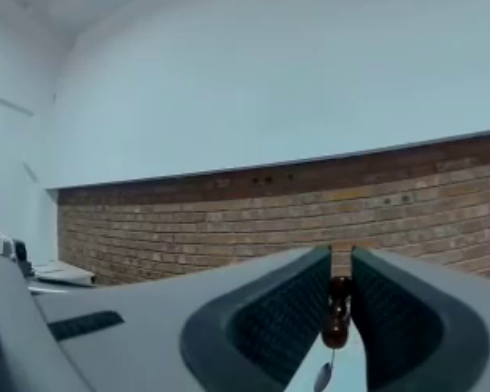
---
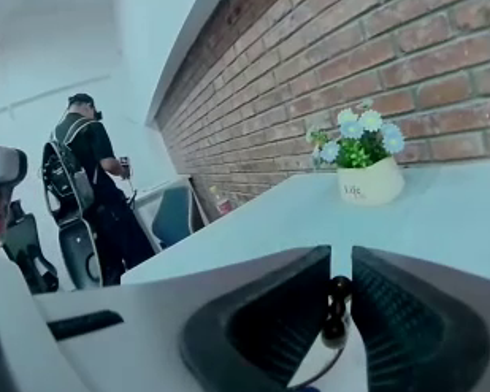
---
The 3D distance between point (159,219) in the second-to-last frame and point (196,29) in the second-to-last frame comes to 1.21m.
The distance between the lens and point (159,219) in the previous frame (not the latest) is 1.59m.
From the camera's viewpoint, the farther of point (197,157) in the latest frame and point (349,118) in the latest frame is point (197,157) in the latest frame.
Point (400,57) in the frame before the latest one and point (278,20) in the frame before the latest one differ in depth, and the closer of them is point (400,57) in the frame before the latest one.
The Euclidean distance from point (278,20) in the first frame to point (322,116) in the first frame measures 0.65m.
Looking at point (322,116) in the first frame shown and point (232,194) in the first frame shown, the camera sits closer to point (322,116) in the first frame shown.
